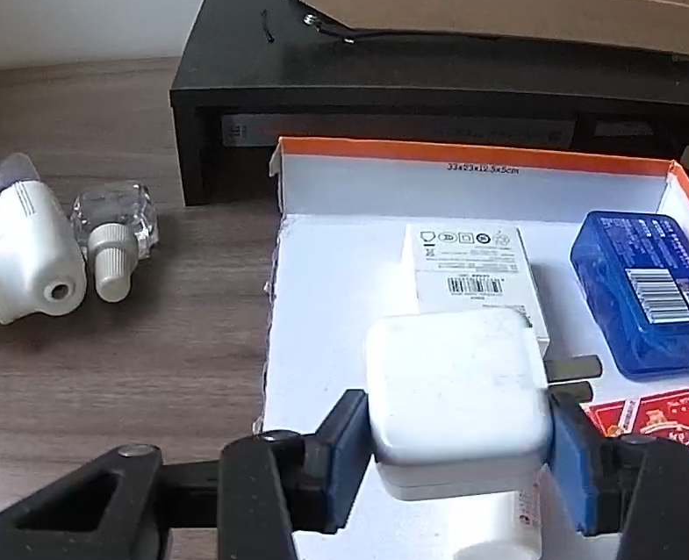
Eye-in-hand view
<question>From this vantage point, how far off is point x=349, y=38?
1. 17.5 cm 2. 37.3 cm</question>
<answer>2</answer>
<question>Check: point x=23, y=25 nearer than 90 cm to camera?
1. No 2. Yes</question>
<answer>2</answer>
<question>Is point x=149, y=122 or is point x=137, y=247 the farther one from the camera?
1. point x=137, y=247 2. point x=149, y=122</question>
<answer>2</answer>
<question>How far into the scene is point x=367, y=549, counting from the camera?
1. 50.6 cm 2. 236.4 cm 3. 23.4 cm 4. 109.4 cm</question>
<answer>3</answer>
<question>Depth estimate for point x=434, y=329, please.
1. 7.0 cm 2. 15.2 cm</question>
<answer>2</answer>
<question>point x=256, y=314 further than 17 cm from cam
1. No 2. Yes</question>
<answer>2</answer>
